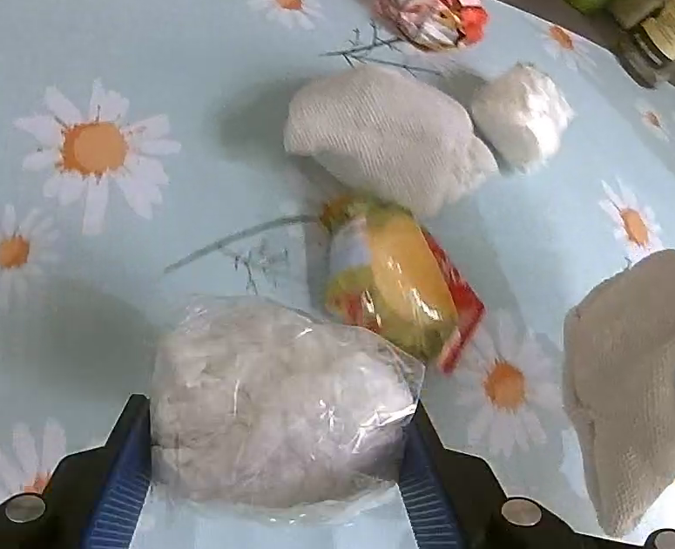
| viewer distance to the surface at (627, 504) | 142 millimeters |
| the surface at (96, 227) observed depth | 179 millimeters |
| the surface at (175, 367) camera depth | 101 millimeters |
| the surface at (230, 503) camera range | 94 millimeters |
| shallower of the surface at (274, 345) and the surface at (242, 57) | the surface at (274, 345) |
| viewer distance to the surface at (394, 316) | 195 millimeters |
